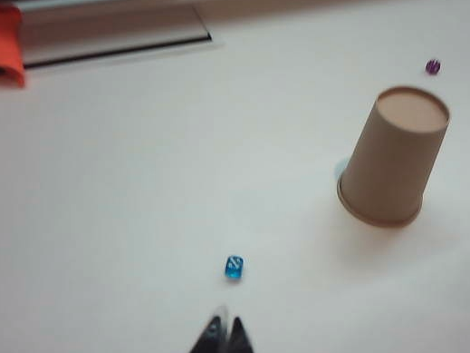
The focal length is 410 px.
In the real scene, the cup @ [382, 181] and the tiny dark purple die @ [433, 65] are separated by 254mm, point to point.
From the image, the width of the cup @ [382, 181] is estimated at 57mm.
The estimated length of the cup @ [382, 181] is 111mm.
